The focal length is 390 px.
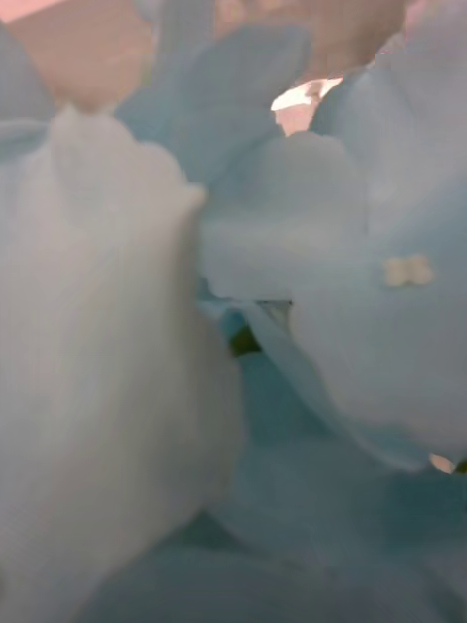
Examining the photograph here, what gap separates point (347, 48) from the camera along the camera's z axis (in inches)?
10.90

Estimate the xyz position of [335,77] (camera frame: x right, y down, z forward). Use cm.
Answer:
(7.5, -17.2, 28.5)

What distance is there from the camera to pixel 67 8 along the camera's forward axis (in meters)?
0.218

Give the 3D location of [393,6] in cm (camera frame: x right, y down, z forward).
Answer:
(10.2, -19.4, 24.7)

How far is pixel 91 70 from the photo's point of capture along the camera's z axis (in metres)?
0.278

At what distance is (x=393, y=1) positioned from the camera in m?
0.244

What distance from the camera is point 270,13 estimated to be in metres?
0.243

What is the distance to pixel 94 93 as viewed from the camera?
0.993 ft

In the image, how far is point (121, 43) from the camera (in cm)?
25.3

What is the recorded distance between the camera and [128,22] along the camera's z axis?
0.773 feet

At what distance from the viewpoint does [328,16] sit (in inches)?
9.95

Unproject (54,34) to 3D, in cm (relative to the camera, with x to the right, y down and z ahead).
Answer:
(-11.0, -17.1, 23.7)
